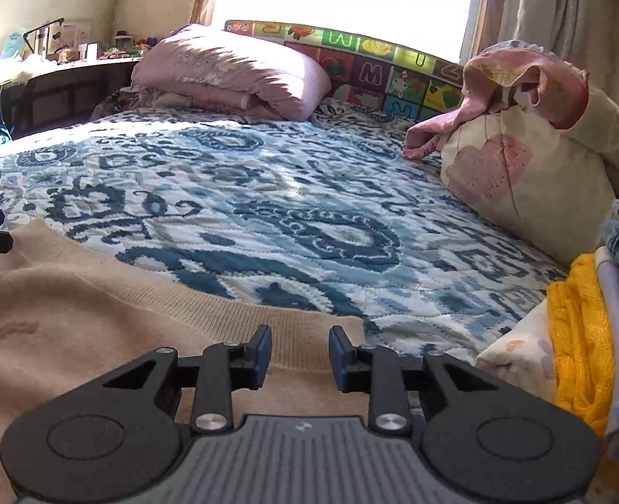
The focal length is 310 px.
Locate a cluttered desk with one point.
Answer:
(58, 64)

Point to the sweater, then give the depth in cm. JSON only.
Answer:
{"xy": [78, 311], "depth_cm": 15.3}

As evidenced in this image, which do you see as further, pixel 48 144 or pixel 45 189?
pixel 48 144

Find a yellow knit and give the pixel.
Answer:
(577,344)

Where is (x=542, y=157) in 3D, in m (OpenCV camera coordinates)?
(0.400, -0.164, 0.394)

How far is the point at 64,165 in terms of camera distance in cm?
34.2

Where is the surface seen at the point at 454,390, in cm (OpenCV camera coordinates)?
(3.5, 3.3, 6.3)

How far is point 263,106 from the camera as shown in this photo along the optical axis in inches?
33.78

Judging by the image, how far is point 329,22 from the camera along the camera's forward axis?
3.791 ft

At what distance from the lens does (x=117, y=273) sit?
0.19 m

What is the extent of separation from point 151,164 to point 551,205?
64.9cm

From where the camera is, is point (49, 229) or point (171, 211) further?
point (171, 211)

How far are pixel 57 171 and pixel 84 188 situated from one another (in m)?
0.10

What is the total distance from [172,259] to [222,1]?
1.63m

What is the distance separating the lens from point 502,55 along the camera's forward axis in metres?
0.37

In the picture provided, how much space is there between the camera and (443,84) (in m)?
1.11

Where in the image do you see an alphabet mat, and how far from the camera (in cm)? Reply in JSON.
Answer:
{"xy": [379, 68], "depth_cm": 115.9}

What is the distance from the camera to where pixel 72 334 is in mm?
139

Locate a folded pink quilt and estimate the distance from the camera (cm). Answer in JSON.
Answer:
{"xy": [231, 72], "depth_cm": 79.1}

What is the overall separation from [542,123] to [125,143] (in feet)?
2.42

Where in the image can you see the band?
(223, 315)

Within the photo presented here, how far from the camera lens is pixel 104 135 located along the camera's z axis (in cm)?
47.3

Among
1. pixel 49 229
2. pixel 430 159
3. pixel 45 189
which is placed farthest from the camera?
pixel 430 159
